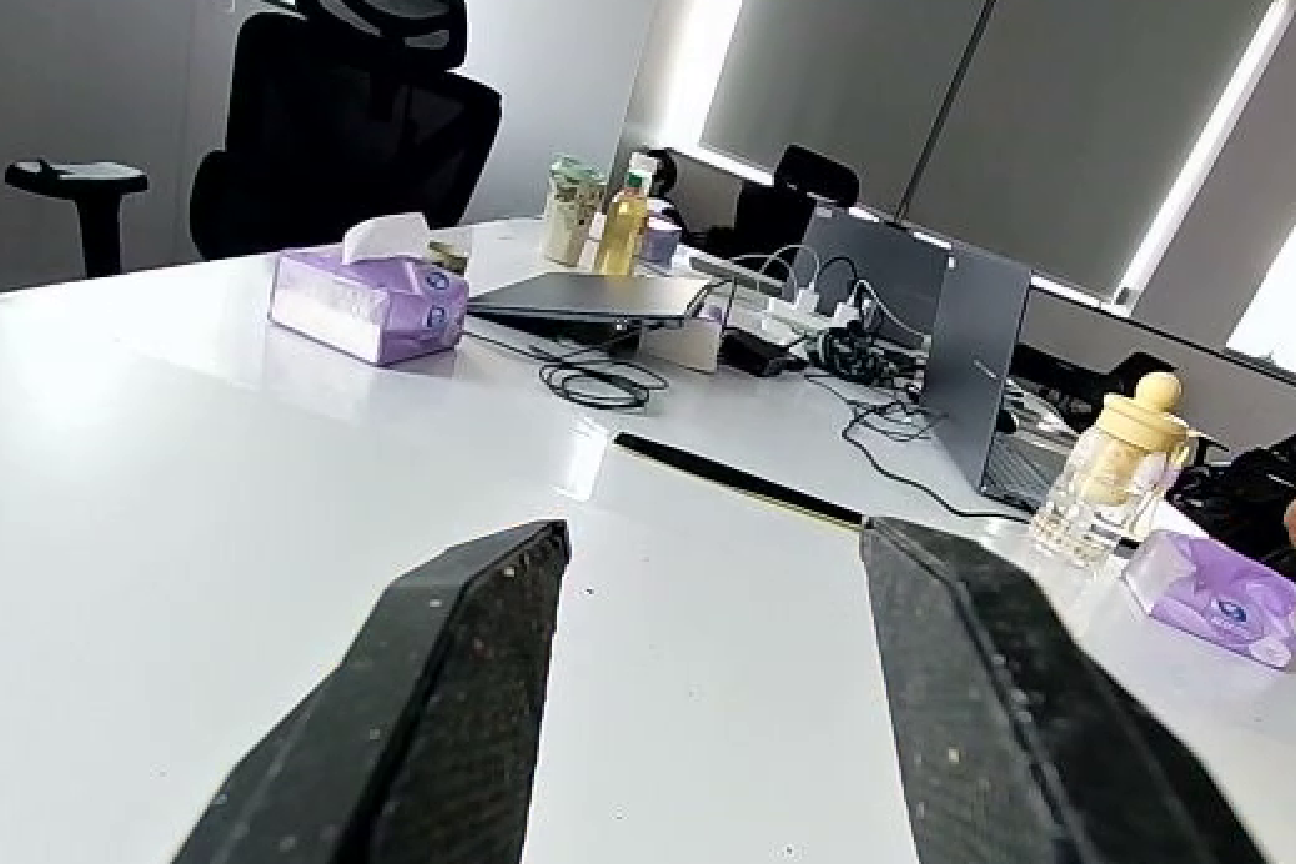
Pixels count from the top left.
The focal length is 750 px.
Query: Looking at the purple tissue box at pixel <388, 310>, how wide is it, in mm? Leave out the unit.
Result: 74
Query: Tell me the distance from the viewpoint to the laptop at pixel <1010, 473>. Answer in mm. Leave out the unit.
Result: 899
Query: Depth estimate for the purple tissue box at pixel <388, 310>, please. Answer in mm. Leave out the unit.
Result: 562
